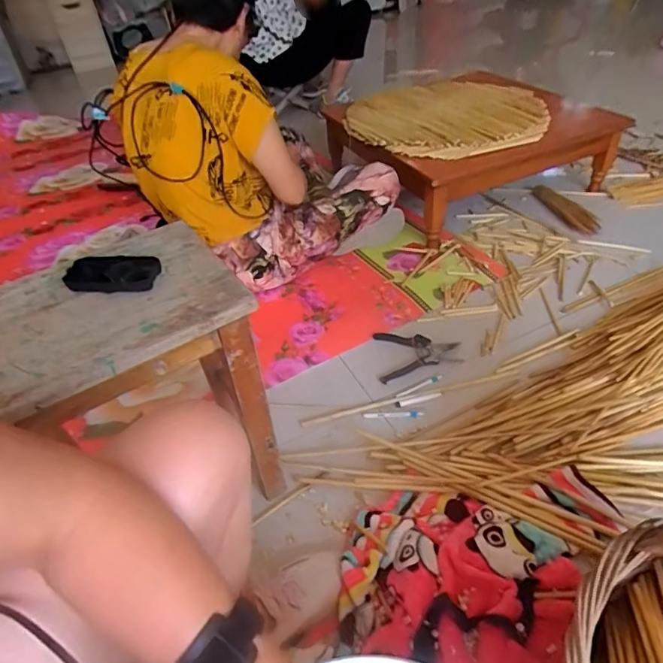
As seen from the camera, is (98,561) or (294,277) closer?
(98,561)

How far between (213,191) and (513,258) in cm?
81.5

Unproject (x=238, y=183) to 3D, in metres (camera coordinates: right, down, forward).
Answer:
(-0.219, -0.348, 1.127)

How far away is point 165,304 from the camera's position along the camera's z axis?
0.571 meters

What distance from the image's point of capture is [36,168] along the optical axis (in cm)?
210.0

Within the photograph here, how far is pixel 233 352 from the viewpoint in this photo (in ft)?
1.980

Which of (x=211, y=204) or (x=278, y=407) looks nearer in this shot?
(x=278, y=407)

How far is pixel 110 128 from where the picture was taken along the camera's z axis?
1103mm

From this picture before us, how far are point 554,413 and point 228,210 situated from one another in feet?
2.748

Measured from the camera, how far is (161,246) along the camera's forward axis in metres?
0.664

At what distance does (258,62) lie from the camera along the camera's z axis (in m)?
2.247

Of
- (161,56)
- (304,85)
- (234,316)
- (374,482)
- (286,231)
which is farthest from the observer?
(304,85)

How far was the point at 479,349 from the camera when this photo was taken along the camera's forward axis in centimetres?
108.5

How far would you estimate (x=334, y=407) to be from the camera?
1.000 m

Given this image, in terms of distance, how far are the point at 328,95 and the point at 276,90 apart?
25.2cm

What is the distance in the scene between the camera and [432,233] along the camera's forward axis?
1.355 meters

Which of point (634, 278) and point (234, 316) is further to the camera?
point (634, 278)

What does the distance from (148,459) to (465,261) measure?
3.648 feet

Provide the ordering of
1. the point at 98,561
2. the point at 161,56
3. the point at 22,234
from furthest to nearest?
the point at 22,234 → the point at 161,56 → the point at 98,561

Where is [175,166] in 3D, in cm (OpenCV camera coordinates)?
(-35.3, -37.3, 108.1)

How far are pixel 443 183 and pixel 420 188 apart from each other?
0.219ft

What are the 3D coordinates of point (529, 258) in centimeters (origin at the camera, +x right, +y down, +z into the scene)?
(54.7, -20.2, 131.9)

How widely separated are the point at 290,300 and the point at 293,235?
0.552 feet
